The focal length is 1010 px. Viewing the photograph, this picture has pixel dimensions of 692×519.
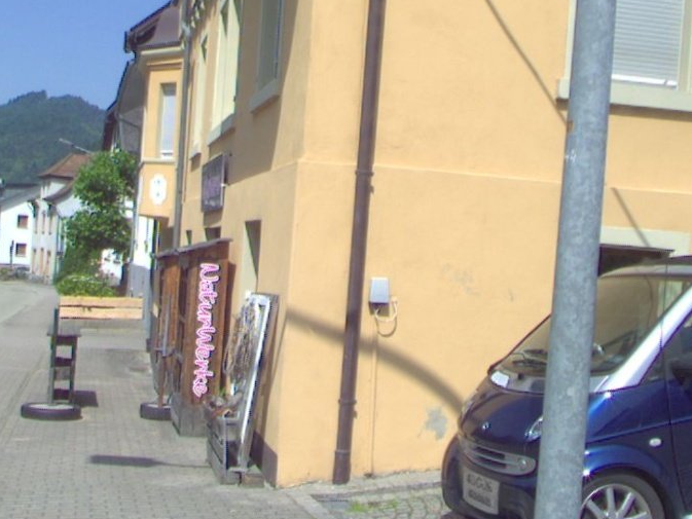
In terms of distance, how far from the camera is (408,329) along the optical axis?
7657 millimetres

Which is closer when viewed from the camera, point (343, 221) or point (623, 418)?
point (623, 418)

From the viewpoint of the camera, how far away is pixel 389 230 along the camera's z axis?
7.58m

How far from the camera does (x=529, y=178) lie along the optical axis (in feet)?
25.9

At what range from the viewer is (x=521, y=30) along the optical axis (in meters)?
7.86

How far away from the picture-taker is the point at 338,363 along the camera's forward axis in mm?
7522

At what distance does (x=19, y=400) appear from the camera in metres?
11.5

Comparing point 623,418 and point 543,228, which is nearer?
point 623,418

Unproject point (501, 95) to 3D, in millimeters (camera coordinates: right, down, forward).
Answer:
(1157, -1198, 7831)

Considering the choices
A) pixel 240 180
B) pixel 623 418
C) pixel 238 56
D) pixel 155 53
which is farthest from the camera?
pixel 155 53

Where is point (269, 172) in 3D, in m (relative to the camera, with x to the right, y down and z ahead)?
(-0.68, -0.73, 8.81)

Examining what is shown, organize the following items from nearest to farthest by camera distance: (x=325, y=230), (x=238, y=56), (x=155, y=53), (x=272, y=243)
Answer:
(x=325, y=230) → (x=272, y=243) → (x=238, y=56) → (x=155, y=53)

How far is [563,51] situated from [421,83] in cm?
116

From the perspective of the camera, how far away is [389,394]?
762 centimetres

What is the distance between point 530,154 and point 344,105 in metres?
1.50

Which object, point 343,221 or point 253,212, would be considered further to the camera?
point 253,212

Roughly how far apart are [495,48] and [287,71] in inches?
67.3

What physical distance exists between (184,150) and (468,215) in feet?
30.4

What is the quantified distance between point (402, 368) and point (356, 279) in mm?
769

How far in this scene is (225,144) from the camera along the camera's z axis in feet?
38.7

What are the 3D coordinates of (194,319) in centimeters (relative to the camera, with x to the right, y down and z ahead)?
(-150, 57, 985)

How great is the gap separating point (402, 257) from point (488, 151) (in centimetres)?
103

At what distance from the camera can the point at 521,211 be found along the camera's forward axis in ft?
25.8
